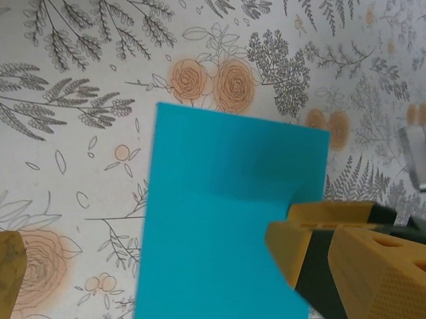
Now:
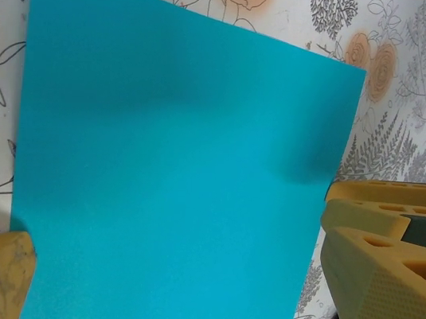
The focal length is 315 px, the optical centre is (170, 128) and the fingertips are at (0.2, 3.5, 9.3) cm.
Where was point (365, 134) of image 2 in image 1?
[335, 173]
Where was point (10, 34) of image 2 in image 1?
[134, 146]
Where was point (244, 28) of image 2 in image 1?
[242, 116]
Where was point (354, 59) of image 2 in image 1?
[313, 126]
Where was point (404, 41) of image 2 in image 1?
[352, 107]
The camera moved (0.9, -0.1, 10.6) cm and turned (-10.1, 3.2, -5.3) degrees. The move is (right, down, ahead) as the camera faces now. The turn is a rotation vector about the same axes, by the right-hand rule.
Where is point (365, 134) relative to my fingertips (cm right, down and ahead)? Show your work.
In image 1: (335, 173)
Lens distortion: small
Corrected for the turn = (335, 173) rotated by (10.1, -3.2, 5.3) degrees = (309, 130)
Shift in x = 309 - 365 = -56 px
Pixels from centre = 309 - 170 = 139 px
Depth = (focal length * move right - pixels from centre * move ahead) / shift = (315 * 0.9 - 139 * 10.6) / (-56) = (283.5 - 1473.4) / (-56) = -1189.9 / (-56) = 21.2 cm
Right of the camera: about 13.3 cm
Down from the camera: about 0.4 cm
Offset = (right, down, depth) - fingertips = (13.3, 0.4, 21.2) - (0.2, 3.5, 9.3) = (13.1, -3.1, 11.9) cm
If I closed now, would that point be between the fingertips? no
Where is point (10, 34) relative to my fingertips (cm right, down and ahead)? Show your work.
In image 1: (134, 146)
Lens distortion: small
Corrected for the turn = (134, 146) rotated by (10.1, -3.2, 5.3) degrees = (117, 86)
Shift in x = 117 - 10 = 107 px
Pixels from centre = 117 - 170 = -53 px
Depth = (focal length * move right - pixels from centre * move ahead) / shift = (315 * 0.9 - (-53) * 10.6) / 107 = (283.5 - (-561.8)) / 107 = 845.3 / 107 = 7.9 cm
Right of the camera = (x - centre x) * depth / focal length = (10 - 170) * 7.9 / 315 = -4.0 cm
Down from the camera = (y - centre y) * depth / focal length = (34 - 128) * 7.9 / 315 = -2.4 cm
Offset = (right, down, depth) - fingertips = (-4.0, -2.4, 7.9) - (0.2, 3.5, 9.3) = (-4.2, -5.9, -1.4) cm
If I closed now, would that point be between the fingertips? no
